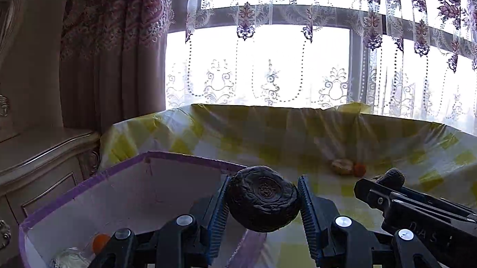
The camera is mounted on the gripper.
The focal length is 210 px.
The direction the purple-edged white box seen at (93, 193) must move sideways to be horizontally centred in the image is right.
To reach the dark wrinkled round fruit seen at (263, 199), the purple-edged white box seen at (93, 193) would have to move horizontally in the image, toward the right.
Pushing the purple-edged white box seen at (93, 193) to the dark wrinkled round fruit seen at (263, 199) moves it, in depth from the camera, closer
